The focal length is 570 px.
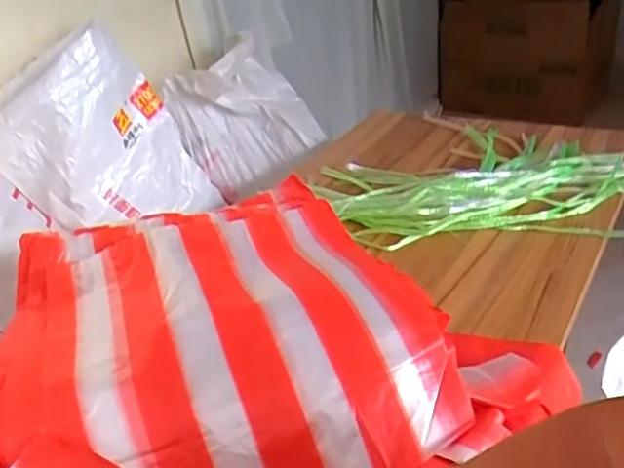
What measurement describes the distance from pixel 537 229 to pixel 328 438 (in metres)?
0.418

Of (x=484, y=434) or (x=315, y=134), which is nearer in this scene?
(x=484, y=434)

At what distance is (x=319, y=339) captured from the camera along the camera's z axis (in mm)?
468

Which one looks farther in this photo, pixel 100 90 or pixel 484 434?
pixel 100 90

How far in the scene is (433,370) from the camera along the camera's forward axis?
461 mm

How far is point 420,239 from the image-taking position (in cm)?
72.6

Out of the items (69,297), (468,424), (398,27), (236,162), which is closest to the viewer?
(468,424)

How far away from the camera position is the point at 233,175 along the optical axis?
1121 mm

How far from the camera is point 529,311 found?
1.977 feet

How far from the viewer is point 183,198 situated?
3.262 feet

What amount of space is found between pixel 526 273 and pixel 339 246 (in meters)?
0.241

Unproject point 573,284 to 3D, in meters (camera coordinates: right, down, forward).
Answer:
(0.287, 0.055, 0.629)

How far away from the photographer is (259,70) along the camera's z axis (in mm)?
1100

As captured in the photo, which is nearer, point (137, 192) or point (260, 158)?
point (137, 192)

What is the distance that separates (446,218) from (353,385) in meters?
0.349

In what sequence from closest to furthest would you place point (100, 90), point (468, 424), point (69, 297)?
point (468, 424), point (69, 297), point (100, 90)

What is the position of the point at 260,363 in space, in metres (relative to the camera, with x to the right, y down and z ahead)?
(-0.040, 0.101, 0.450)

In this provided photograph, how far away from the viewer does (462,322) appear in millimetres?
599

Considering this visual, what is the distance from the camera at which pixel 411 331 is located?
0.475 m

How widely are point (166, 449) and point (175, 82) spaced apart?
77.1 cm

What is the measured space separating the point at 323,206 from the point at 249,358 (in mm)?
227

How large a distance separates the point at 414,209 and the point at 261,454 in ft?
1.385

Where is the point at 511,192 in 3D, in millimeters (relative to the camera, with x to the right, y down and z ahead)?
(259, -54, 745)
